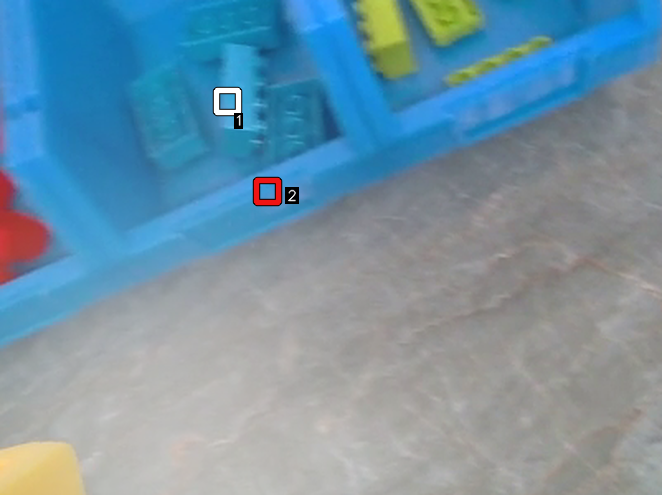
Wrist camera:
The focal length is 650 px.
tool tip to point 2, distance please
25.2cm
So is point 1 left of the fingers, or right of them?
left
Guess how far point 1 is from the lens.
38.3cm
